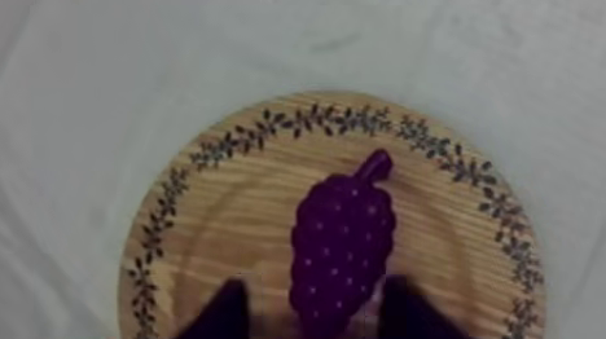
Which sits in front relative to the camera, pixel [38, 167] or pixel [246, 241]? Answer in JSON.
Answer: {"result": "pixel [246, 241]"}
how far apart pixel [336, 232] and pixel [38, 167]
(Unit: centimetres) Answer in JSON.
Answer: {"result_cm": 31.6}
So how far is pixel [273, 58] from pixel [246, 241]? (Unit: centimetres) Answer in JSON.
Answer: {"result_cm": 15.5}
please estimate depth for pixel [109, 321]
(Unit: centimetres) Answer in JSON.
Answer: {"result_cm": 41.5}
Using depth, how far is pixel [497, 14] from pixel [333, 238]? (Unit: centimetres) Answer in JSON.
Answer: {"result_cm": 22.6}
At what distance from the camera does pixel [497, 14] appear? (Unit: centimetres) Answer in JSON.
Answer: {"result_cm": 37.7}
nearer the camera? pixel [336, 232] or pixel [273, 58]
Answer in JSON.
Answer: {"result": "pixel [336, 232]"}
